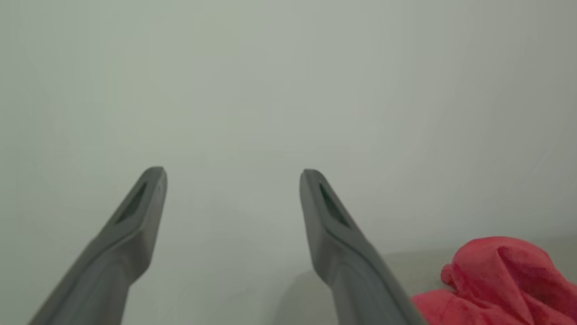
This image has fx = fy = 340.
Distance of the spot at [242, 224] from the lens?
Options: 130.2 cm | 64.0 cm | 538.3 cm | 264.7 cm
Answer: 64.0 cm
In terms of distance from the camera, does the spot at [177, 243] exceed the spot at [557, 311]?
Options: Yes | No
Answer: Yes
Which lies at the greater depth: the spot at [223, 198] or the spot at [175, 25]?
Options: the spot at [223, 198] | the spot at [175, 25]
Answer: the spot at [223, 198]
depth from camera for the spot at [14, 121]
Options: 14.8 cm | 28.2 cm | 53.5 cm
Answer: 53.5 cm
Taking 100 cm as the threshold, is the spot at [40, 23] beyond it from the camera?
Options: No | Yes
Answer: No
